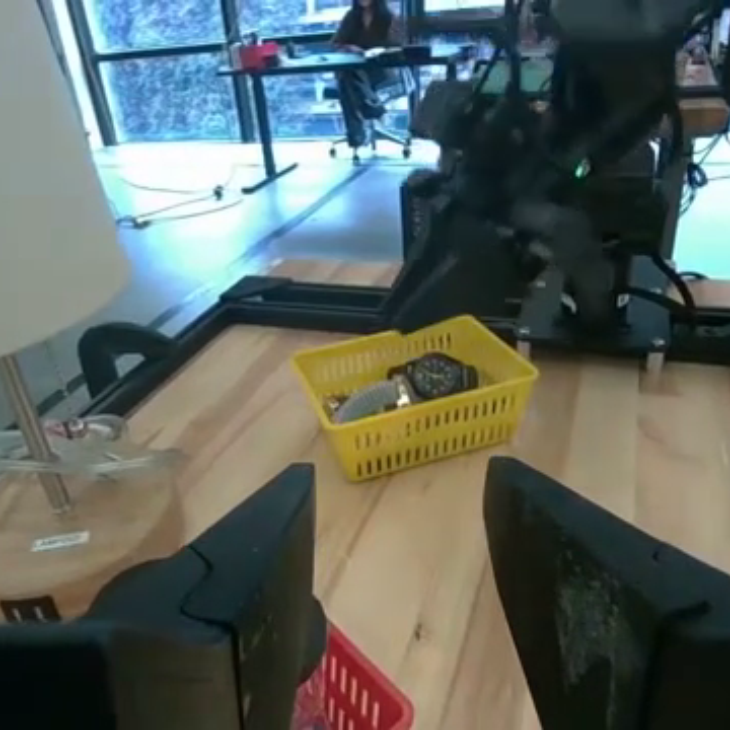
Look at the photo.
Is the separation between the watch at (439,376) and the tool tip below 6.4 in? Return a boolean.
False

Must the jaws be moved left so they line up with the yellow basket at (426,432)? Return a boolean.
False

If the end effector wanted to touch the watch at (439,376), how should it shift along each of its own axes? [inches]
2 in to the right, 5 in down and 15 in forward

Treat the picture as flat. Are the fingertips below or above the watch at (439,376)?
Below

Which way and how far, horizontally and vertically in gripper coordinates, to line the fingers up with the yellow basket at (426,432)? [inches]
2 in to the right and 5 in down

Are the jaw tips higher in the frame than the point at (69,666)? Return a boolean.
True

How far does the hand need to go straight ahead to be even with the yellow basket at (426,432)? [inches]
12 in

